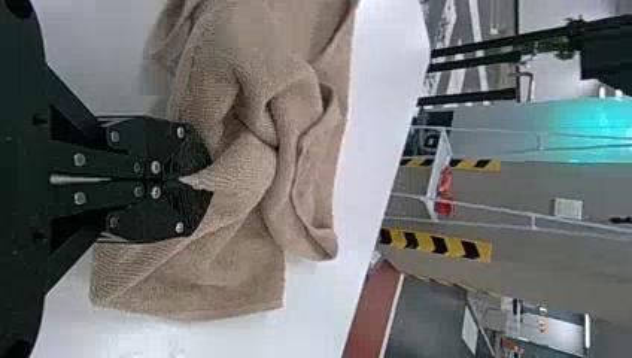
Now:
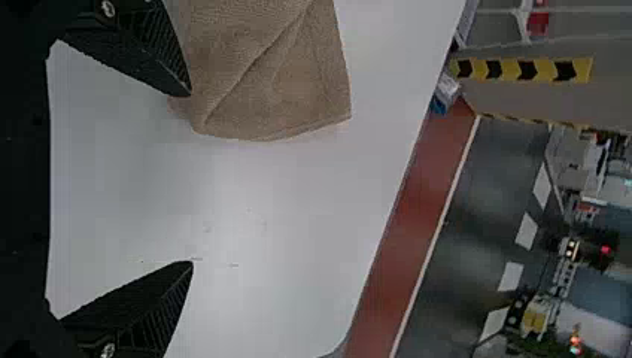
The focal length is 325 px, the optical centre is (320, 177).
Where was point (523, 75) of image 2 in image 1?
[437, 249]
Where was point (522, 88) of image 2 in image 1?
[437, 259]
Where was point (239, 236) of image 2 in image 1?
out of view
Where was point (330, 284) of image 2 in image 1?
out of view
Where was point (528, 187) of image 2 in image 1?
[457, 332]
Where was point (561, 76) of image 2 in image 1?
[468, 255]
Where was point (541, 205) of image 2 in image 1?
[471, 349]
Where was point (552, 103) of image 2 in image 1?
[465, 274]
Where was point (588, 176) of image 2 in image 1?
[507, 317]
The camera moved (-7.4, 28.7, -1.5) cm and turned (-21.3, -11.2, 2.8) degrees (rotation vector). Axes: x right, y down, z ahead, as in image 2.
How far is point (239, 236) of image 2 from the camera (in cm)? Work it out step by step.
Same point in image 1: out of view, so can't triangulate
Depth ≈ 32.6 cm
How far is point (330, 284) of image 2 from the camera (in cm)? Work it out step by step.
Same point in image 1: out of view, so can't triangulate
Depth ≈ 46.1 cm
